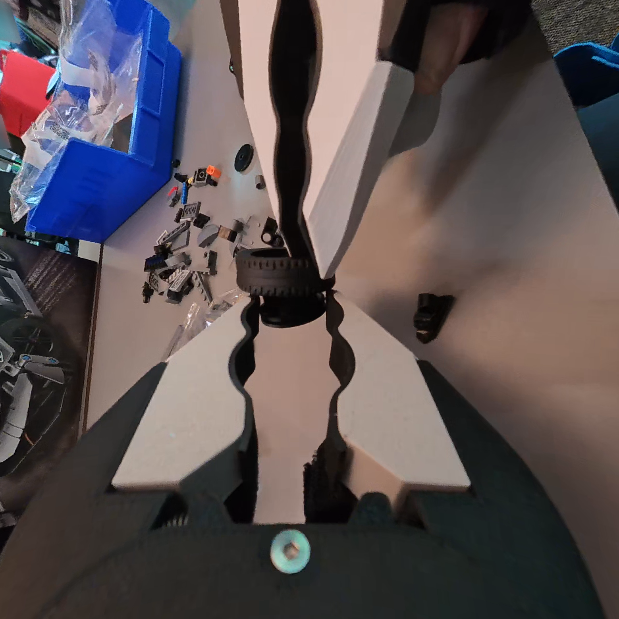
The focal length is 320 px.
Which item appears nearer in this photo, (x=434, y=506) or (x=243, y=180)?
(x=434, y=506)

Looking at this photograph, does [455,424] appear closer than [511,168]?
Yes

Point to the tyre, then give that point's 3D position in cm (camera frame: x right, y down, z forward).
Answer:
(270, 274), at (-1.6, -1.3, 12.9)

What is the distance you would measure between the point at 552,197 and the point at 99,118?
1.541ft

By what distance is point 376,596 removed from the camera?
1.67 inches

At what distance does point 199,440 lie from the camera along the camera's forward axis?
6.7 centimetres

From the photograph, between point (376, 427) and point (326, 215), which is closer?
point (376, 427)

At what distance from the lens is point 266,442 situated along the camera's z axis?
202 mm

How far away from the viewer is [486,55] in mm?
127

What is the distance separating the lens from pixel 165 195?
393mm

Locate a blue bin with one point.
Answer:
[110, 146]

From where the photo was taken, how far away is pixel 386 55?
0.080 metres

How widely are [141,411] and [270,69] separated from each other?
0.109m

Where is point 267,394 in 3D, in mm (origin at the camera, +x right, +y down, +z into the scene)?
(-30, 59, 211)

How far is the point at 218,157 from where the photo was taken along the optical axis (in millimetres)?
319

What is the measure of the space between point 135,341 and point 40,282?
0.242 metres

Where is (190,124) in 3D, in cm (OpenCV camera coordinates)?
(-14.1, -21.1, 38.1)

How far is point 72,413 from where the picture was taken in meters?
0.463

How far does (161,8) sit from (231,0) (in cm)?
79.6
